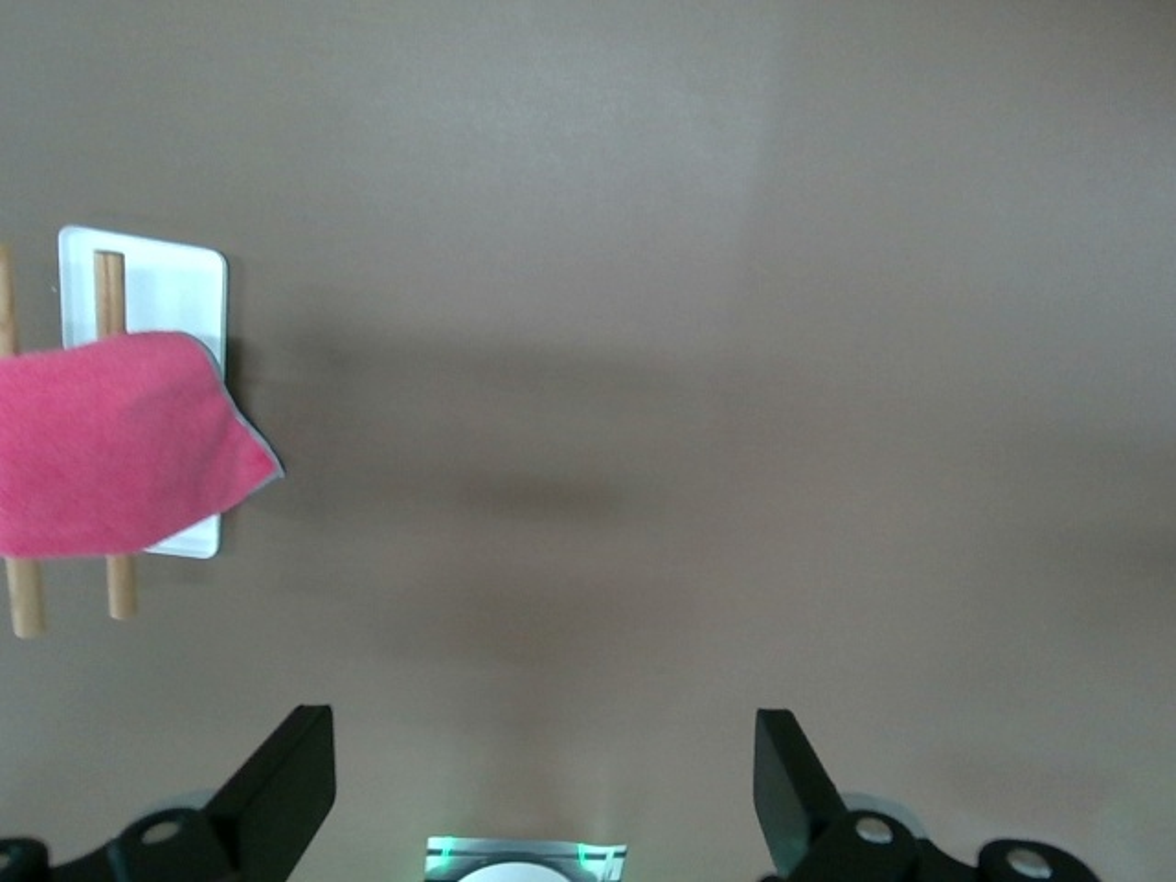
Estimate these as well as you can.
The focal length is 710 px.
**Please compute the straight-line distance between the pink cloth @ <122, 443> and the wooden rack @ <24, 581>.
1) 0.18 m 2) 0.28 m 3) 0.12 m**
3)

